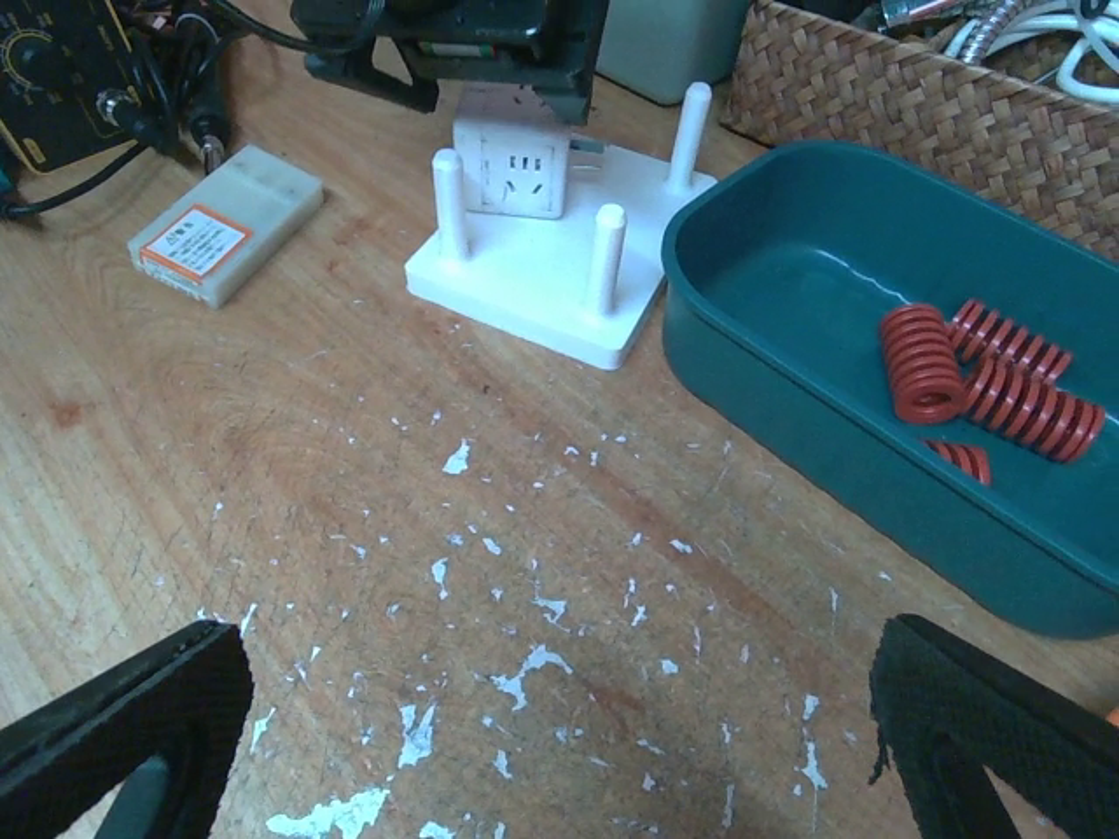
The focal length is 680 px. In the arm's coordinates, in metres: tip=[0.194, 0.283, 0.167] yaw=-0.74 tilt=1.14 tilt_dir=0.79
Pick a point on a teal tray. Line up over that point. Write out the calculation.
Teal tray: at (791, 257)
Going straight down, the gripper lands at: (525, 817)
Offset right in the picture ≈ 0.139 m
Offset up in the picture ≈ 0.272 m
Picture right, in the arm's axes = (cos(yaw), sin(yaw)) = (cos(-0.74), sin(-0.74)) = (0.738, -0.674)
Picture up, in the arm's axes = (-sin(yaw), cos(yaw)) = (0.674, 0.738)
Move = offset right · picture right + offset up · picture up = 0.139 · (0.738, -0.674) + 0.272 · (0.674, 0.738) = (0.286, 0.107) m
Goal = tip + move = (0.194, 0.283) + (0.286, 0.107) = (0.480, 0.390) m
Distance to move = √(0.286² + 0.107²) = 0.305 m
Lined up to begin with (within 0.02 m)? 0.305 ≥ 0.02, so no
